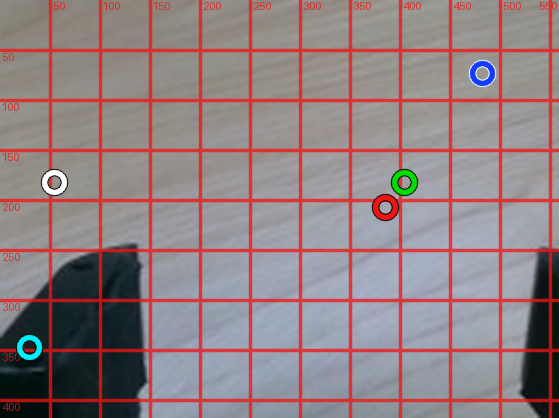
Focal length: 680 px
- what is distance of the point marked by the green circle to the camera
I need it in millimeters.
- 161 mm
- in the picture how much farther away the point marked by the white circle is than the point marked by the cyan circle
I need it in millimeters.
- 78 mm
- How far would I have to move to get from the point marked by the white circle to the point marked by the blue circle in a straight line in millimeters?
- 117 mm
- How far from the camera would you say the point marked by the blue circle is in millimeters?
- 189 mm
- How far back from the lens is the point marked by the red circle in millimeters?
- 156 mm
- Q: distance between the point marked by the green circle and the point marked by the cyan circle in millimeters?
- 110 mm
